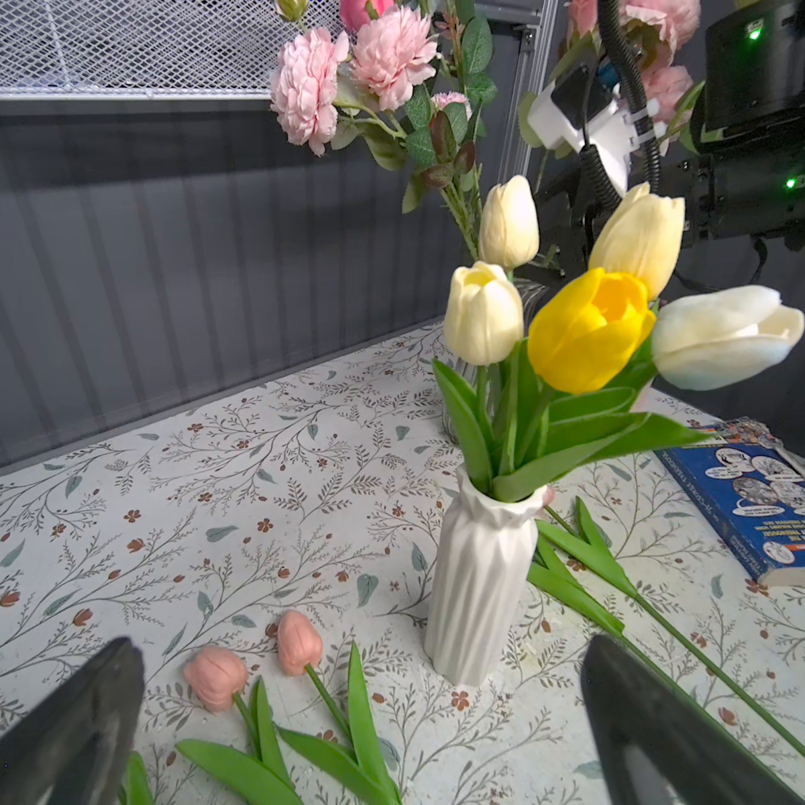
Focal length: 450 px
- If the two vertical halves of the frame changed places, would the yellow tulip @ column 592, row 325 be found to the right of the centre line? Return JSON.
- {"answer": "no"}
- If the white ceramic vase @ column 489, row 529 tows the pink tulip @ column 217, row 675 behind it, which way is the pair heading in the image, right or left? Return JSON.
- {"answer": "right"}
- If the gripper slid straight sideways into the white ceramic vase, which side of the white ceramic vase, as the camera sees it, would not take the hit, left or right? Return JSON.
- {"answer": "right"}
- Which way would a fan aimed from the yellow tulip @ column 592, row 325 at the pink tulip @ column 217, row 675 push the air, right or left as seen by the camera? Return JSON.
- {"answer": "left"}
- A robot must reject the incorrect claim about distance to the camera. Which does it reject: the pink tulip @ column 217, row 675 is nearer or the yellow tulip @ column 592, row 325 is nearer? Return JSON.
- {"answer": "the pink tulip is nearer"}
